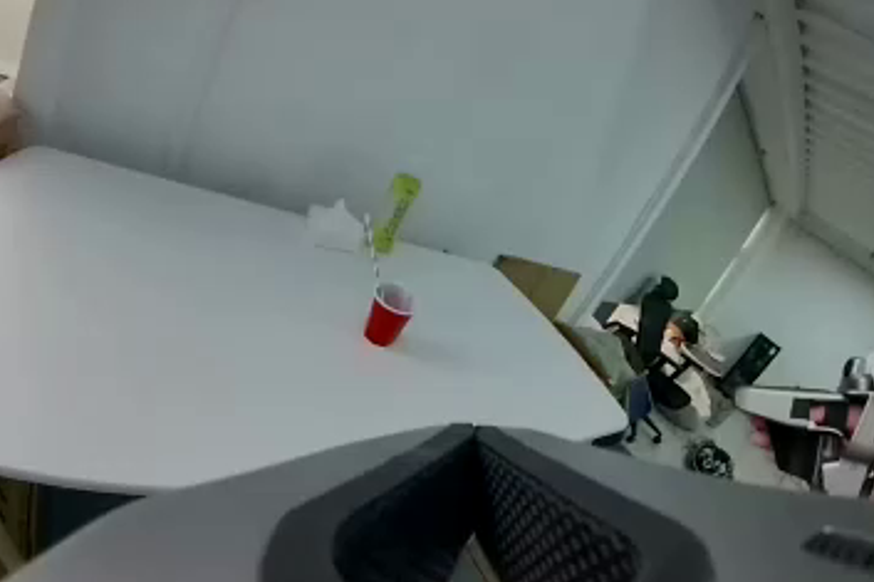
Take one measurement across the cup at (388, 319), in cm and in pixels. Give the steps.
Physical size ≈ 9.3 cm
Edges: (381, 345), (398, 286)
Size in pixels = √((398 − 381)² + (345 − 286)²) = 61 px
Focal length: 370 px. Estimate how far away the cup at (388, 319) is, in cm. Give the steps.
Distance from the camera = focal length × physical size / size in pixels = 370 × 9.3 / 61 = 56.4 cm
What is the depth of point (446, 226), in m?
1.166
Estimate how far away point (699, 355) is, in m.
4.369
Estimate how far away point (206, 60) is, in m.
0.586
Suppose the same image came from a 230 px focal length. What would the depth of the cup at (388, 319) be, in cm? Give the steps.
Distance from the camera = focal length × physical size / size in pixels = 230 × 9.3 / 61 = 35.1 cm
